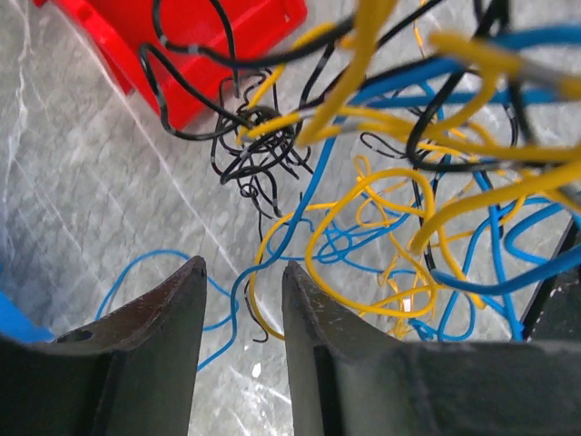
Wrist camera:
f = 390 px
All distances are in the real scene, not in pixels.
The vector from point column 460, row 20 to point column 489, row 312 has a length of 217 millimetres.
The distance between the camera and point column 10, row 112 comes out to 245 millimetres.
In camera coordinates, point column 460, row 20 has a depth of 309 millimetres.
